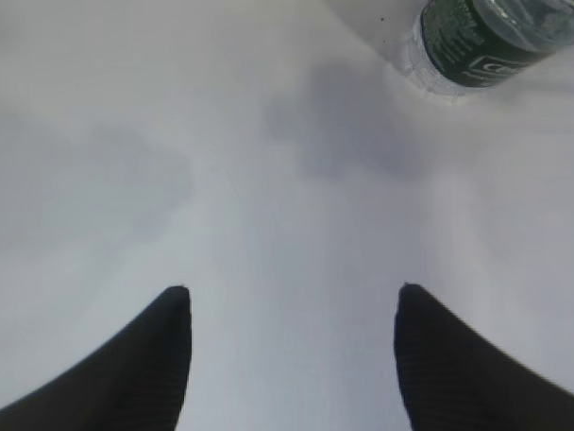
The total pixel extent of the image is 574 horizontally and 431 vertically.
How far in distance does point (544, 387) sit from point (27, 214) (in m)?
0.245

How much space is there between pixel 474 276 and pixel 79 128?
228mm

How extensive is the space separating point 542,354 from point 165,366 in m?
0.237

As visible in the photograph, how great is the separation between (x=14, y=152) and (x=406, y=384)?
0.227 metres

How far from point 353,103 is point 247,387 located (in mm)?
164

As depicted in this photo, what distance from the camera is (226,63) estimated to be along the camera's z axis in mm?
251

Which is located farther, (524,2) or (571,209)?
(571,209)

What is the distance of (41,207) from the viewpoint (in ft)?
0.801

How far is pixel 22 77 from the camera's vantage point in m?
0.244

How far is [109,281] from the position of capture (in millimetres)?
247

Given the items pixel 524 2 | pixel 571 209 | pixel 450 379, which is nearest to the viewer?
pixel 450 379

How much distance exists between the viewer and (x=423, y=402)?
0.101 meters

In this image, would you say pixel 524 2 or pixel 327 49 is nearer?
pixel 524 2

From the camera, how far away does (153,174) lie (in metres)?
0.248

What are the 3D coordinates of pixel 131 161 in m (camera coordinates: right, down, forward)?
(-0.083, -0.029, 0.247)

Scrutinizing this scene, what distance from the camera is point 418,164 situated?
0.846ft

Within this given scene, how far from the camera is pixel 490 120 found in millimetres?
261

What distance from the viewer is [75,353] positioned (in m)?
0.246

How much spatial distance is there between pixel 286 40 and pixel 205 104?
0.188 feet

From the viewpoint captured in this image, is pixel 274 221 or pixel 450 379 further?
pixel 274 221

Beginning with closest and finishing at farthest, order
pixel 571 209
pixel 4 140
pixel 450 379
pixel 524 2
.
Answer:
1. pixel 450 379
2. pixel 524 2
3. pixel 4 140
4. pixel 571 209

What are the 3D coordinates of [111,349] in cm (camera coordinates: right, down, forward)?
(-3.3, 2.5, 8.8)

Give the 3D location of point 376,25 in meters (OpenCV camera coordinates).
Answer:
(0.050, -0.106, 0.256)
